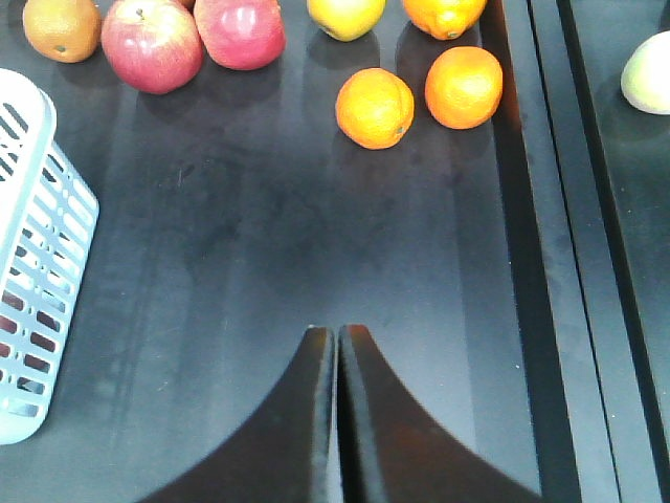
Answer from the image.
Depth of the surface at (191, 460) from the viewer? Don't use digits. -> Forty-one centimetres.
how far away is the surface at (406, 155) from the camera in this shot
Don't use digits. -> Fifty-two centimetres.
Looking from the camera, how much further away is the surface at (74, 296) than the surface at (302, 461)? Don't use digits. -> Thirty-nine centimetres.
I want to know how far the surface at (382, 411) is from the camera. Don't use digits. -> Eight centimetres.
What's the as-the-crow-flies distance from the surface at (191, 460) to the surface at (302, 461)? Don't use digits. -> Thirty-nine centimetres.
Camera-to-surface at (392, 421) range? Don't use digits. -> Eight centimetres.
